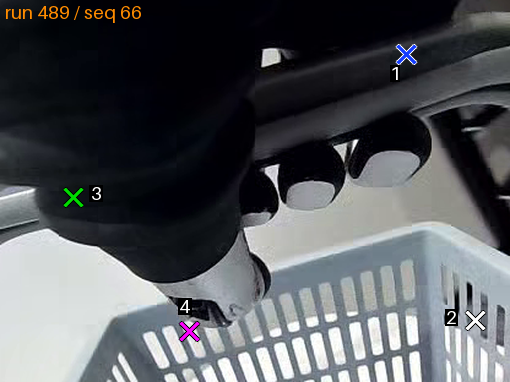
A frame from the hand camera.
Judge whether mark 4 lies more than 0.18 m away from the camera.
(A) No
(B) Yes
(B)
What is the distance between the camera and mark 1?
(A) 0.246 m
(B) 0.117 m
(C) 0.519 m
(B)
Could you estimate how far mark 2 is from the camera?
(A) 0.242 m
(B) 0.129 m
(A)
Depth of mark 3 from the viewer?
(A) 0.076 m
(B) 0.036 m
(A)
